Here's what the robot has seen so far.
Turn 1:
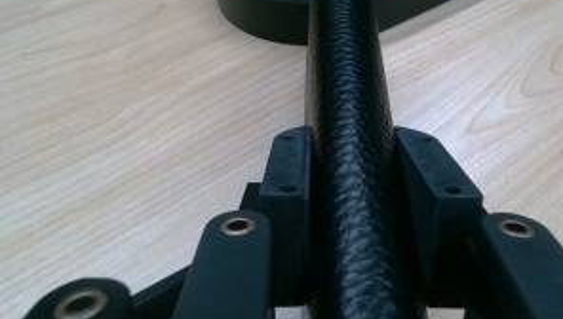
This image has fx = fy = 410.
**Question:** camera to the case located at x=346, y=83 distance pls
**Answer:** 11.4 centimetres.

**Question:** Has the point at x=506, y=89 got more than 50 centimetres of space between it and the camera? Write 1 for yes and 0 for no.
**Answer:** 0

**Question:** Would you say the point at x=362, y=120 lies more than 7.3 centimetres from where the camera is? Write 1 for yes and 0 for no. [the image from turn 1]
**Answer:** 1

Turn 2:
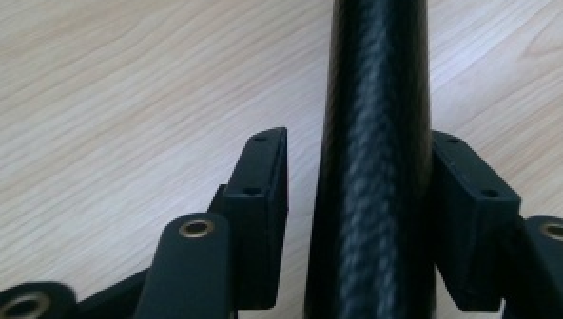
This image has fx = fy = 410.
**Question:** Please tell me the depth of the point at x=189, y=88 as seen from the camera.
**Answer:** 19.1 centimetres.

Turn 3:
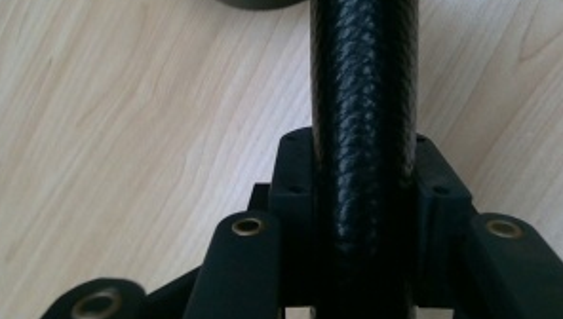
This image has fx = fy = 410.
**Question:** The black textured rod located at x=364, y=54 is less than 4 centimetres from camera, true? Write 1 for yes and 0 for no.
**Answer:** 0

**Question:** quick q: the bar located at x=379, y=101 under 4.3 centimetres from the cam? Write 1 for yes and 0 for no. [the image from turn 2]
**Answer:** 0

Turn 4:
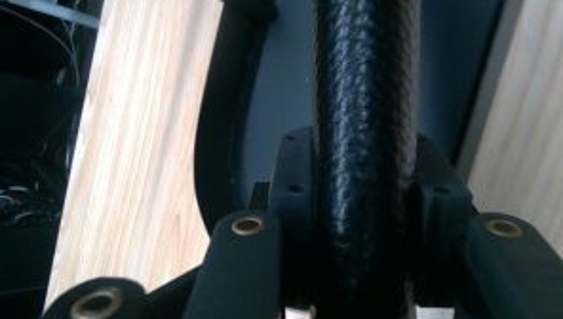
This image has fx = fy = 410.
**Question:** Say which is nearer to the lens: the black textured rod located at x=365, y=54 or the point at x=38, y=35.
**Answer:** The black textured rod located at x=365, y=54.

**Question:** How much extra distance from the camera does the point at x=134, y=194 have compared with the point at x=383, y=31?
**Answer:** 27.1 centimetres.

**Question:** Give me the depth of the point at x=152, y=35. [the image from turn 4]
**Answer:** 34.2 centimetres.

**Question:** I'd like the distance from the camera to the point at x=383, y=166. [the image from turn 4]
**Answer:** 7.9 centimetres.

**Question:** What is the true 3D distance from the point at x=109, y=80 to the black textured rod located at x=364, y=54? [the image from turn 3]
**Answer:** 24.8 centimetres.

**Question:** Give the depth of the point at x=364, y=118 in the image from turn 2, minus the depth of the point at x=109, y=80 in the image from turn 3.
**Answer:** -20.0 centimetres.

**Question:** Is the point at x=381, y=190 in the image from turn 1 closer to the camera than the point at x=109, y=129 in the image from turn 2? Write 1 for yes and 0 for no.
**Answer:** 1

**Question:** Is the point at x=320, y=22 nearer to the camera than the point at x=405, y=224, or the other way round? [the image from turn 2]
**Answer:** The point at x=405, y=224.

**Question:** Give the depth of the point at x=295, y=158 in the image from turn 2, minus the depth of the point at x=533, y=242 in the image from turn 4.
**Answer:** 10.3 centimetres.

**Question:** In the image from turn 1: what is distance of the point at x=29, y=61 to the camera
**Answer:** 27.1 centimetres.

